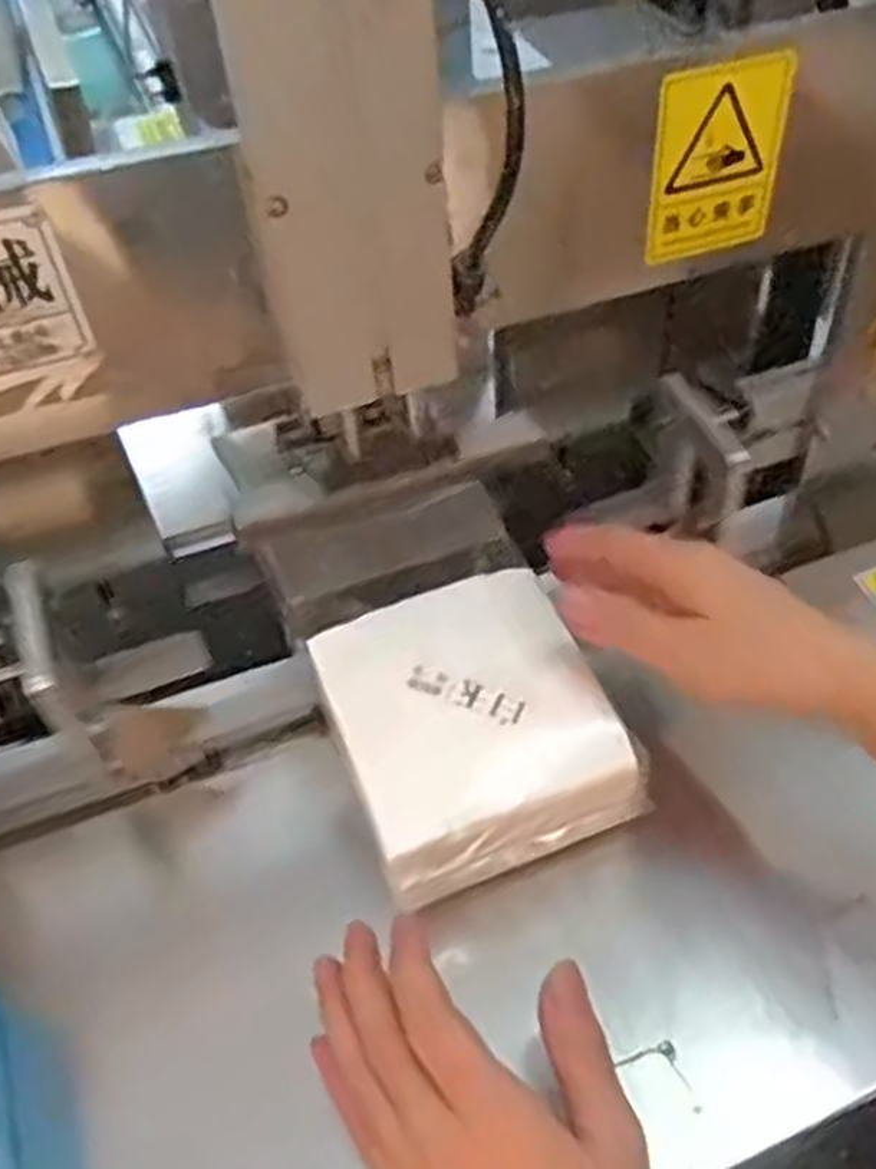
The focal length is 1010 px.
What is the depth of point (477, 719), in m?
0.437
